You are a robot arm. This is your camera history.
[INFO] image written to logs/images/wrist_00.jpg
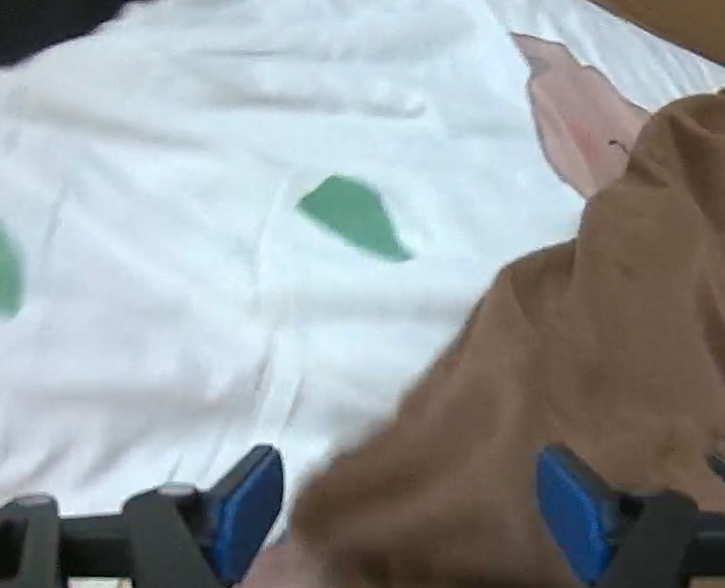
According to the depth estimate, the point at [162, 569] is 76 mm from the camera.
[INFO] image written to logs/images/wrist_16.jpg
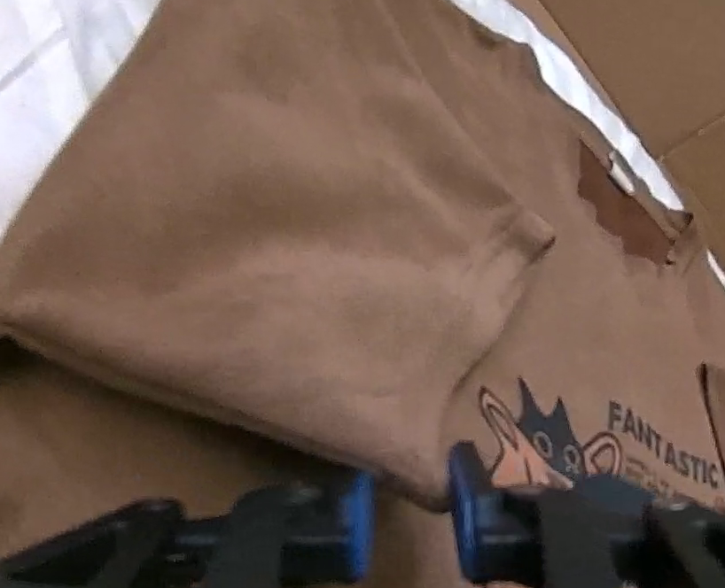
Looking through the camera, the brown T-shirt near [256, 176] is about 169 mm away.
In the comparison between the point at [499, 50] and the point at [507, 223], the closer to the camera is the point at [507, 223].
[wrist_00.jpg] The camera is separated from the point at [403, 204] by 335 mm.
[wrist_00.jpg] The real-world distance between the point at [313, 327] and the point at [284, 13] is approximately 221 mm.
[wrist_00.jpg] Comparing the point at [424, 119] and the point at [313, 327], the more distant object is the point at [424, 119].
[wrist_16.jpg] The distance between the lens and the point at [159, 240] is 145 mm.
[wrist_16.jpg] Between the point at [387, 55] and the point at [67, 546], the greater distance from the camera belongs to the point at [387, 55].
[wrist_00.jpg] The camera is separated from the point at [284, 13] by 387 mm.
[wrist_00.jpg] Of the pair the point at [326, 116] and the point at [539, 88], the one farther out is the point at [539, 88].
